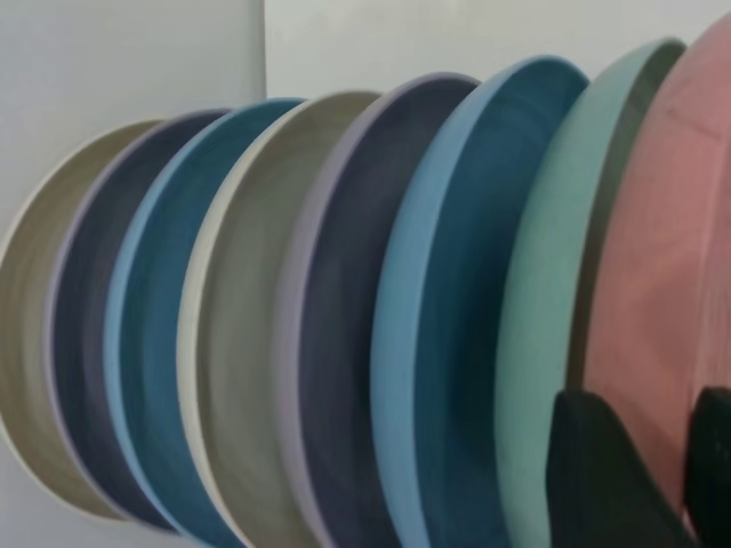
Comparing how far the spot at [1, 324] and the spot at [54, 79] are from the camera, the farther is the spot at [54, 79].
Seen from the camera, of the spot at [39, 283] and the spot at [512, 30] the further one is the spot at [512, 30].
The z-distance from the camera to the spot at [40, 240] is 302 mm.
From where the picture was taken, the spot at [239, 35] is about 449 mm away.
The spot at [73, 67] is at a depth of 347 mm.
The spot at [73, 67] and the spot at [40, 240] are 99 mm apart.
